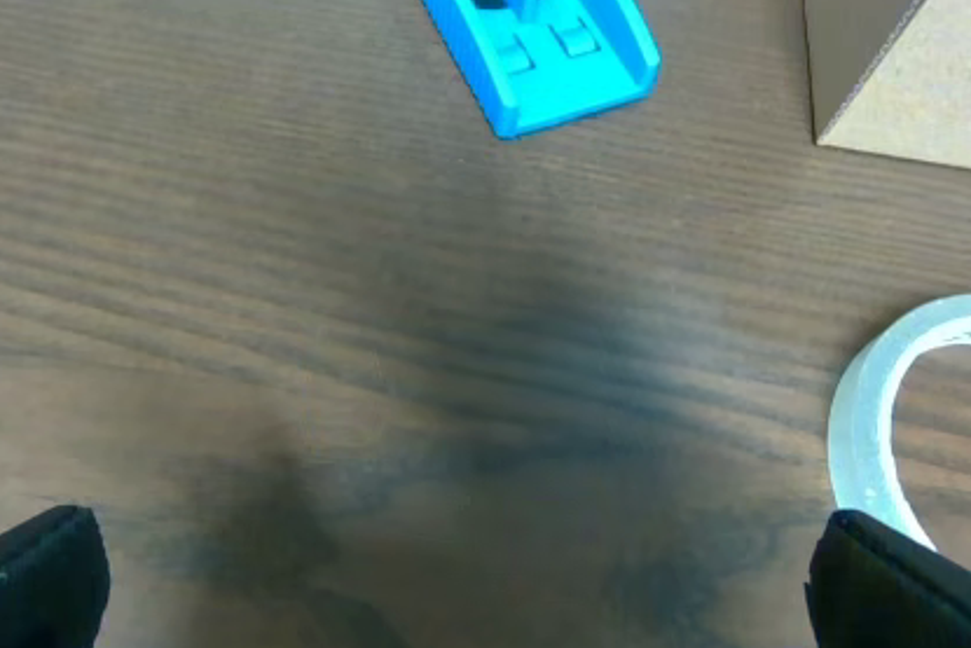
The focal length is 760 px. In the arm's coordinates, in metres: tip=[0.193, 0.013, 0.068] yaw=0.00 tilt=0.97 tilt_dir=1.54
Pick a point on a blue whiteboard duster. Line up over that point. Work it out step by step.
Blue whiteboard duster: at (532, 10)
Going straight down, the gripper lands at: (429, 614)
Gap right in the image: about 0.027 m
Gap up in the image: about 0.172 m
Image right, in the arm's axes = (cos(yaw), sin(yaw)) = (cos(0.00), sin(0.00)) = (1.000, 0.000)
Image up, in the arm's axes = (-sin(yaw), cos(yaw)) = (0.000, 1.000)
Move = gap right * image right + gap up * image up = 0.027 * (1.000, 0.000) + 0.172 * (0.000, 1.000) = (0.027, 0.172) m
Goal = tip + move = (0.193, 0.013) + (0.027, 0.172) = (0.220, 0.185) m
Length of the move = sqrt(0.027^2 + 0.172^2) = 0.174 m
Lined up before the move (within 0.02 m)? 0.174 >= 0.02, so no
